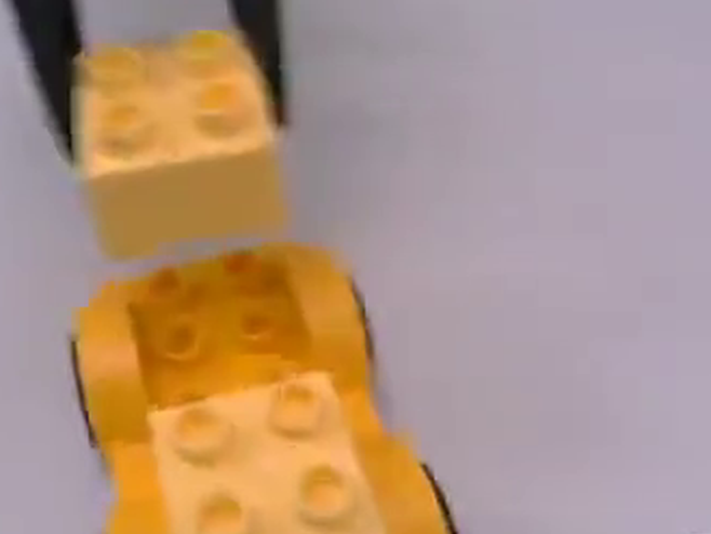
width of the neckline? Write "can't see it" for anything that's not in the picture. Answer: can't see it
